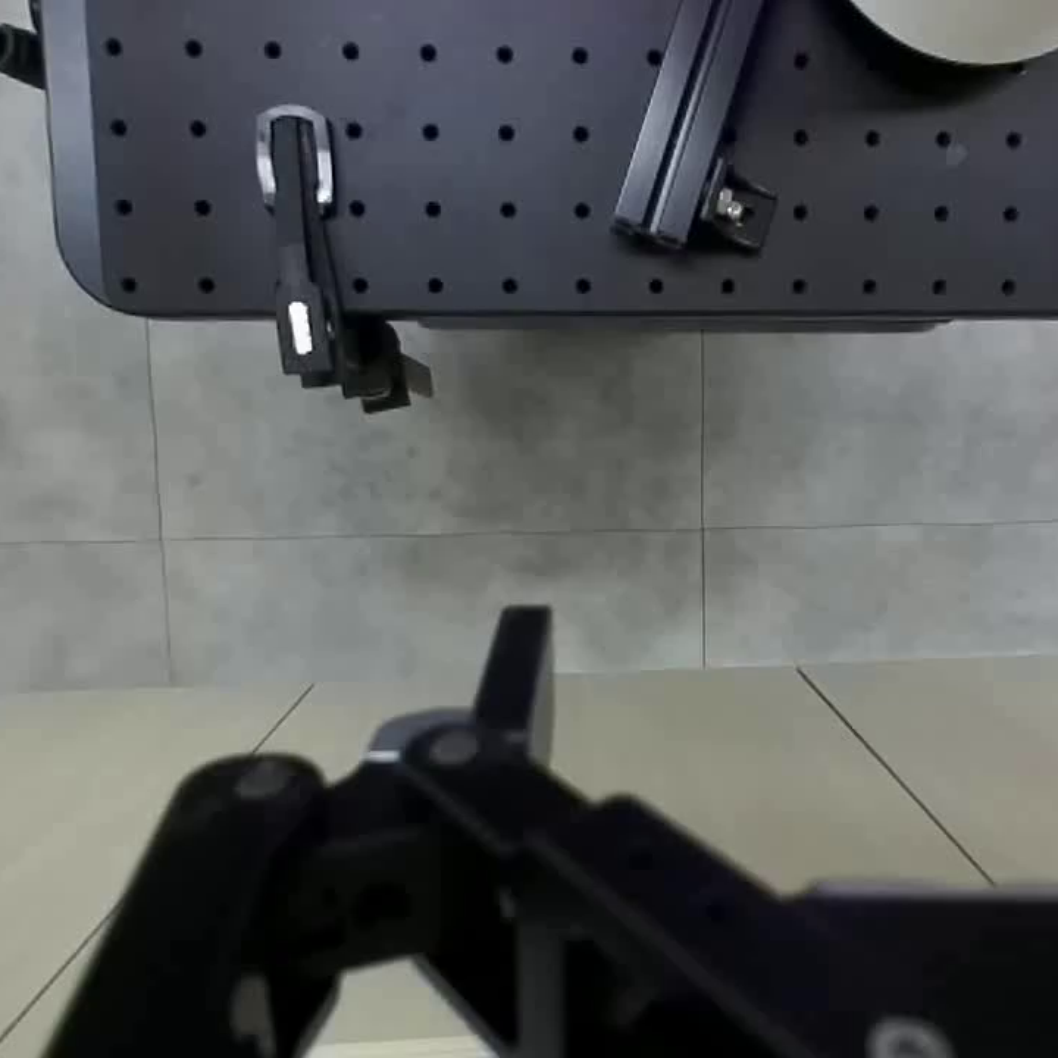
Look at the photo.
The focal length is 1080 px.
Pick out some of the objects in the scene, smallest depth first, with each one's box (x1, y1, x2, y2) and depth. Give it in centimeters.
- black metal clamp: [613, 0, 777, 251]; 39.1 cm
- black metal clamp: [256, 106, 432, 413]; 39.4 cm
- black aluminum bracket: [699, 157, 777, 253]; 40.7 cm

